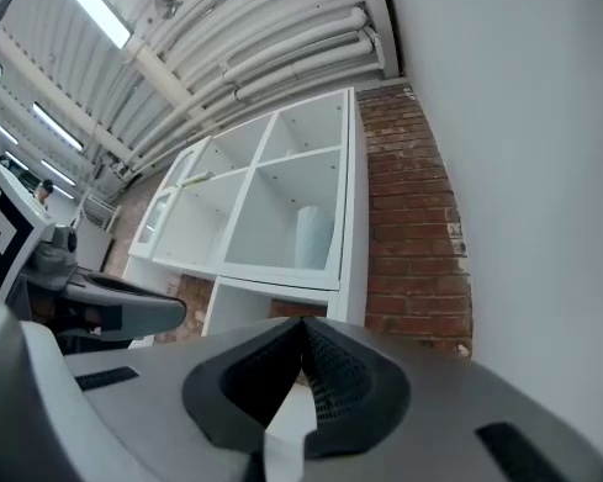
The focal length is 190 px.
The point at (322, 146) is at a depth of 28.7 inches.
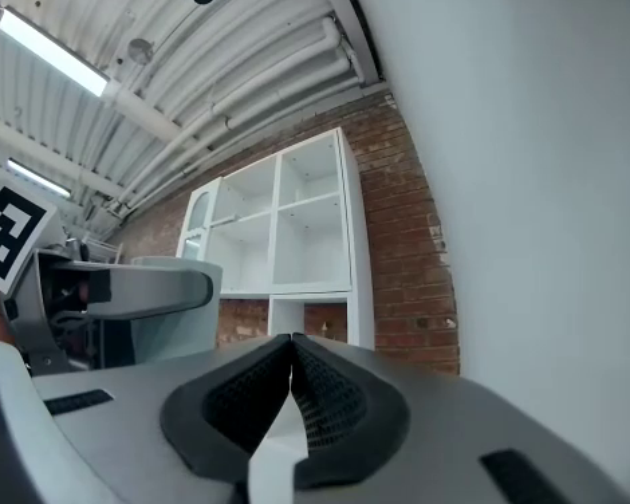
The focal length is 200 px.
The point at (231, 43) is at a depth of 37.8 inches.
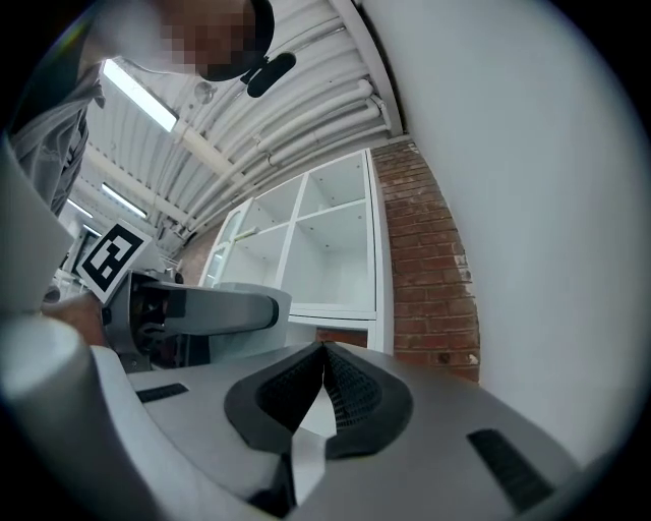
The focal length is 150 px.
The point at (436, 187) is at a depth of 26.2 inches.
